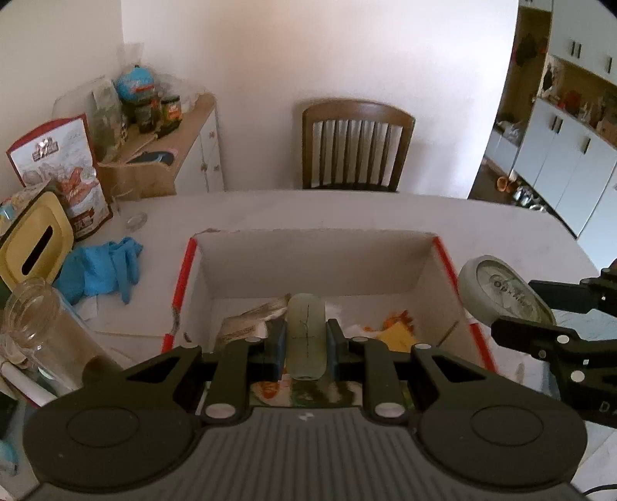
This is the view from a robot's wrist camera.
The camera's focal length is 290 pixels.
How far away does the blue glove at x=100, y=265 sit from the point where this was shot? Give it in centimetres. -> about 34.0 centimetres
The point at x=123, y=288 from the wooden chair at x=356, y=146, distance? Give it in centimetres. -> about 101.6 centimetres
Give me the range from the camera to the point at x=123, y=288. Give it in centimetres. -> about 34.5 centimetres
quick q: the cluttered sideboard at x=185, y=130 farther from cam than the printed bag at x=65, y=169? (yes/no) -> yes
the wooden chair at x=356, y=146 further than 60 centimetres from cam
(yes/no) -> yes
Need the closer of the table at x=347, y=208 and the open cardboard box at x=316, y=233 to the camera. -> the open cardboard box
